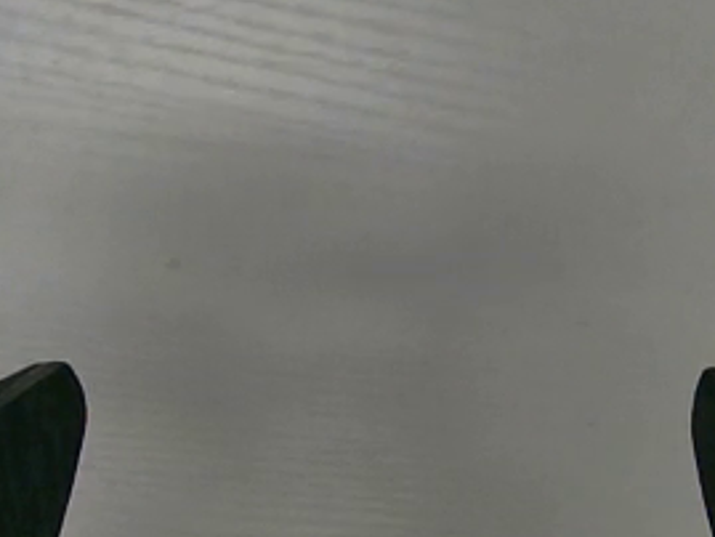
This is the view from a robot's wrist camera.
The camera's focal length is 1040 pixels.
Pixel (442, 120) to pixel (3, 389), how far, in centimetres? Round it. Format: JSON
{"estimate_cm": 14}
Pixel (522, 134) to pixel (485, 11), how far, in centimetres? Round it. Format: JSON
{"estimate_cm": 3}
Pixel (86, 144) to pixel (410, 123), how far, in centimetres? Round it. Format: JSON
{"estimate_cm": 8}
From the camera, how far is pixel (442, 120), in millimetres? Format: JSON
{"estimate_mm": 252}
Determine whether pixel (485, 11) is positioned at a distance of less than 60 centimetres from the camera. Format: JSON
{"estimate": true}
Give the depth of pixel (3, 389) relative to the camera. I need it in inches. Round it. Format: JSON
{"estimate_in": 5}
